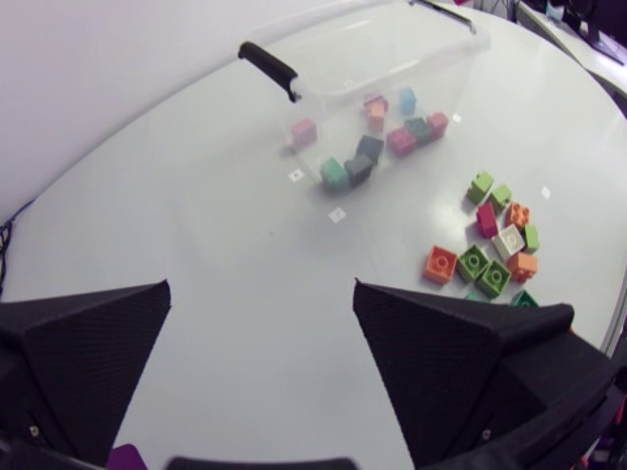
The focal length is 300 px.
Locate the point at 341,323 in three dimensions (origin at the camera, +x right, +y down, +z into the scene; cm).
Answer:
(3.2, 9.4, 30.7)

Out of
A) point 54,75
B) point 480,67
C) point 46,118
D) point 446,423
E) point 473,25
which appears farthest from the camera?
point 480,67

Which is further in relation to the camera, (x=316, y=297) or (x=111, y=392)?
(x=316, y=297)

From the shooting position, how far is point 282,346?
0.299 metres

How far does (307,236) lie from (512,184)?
0.317 m

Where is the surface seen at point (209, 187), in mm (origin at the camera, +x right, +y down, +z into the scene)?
(-150, -69, 406)

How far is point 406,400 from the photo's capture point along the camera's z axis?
7.2 cm

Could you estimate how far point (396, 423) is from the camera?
0.827 feet

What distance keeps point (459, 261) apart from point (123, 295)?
12.69 inches

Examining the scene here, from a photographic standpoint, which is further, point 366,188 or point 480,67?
point 480,67

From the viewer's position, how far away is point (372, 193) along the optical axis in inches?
14.90

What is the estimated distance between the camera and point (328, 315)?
312 millimetres

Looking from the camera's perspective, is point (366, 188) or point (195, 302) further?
point (366, 188)

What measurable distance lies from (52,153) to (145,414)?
55.3cm

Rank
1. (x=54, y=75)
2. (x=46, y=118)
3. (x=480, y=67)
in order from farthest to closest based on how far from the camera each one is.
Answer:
(x=480, y=67) > (x=46, y=118) > (x=54, y=75)

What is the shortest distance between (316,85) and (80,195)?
0.474 metres

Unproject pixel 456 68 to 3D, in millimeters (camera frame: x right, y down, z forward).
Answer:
(181, -190, 285)

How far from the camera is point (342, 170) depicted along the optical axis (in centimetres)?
33.9

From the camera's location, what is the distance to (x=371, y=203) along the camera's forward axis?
372 mm

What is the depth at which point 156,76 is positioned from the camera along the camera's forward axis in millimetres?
491

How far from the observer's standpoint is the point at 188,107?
0.509 meters

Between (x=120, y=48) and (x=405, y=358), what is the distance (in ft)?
2.086

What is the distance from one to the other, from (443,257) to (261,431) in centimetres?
26.5
